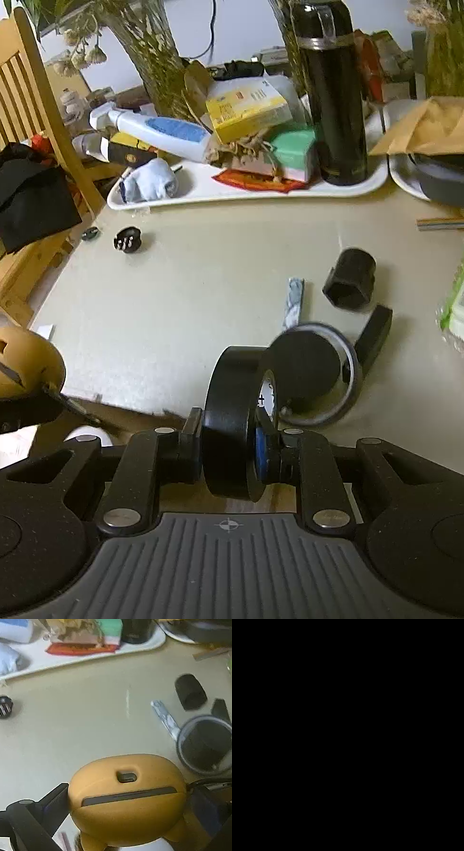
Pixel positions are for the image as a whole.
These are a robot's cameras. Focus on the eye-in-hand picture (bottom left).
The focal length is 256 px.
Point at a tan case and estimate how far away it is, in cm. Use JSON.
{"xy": [127, 803], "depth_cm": 12.6}
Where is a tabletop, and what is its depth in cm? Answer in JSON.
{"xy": [72, 721], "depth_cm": 37.7}
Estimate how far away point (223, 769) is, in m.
0.315
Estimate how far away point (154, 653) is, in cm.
49.4
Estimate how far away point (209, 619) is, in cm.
44.7
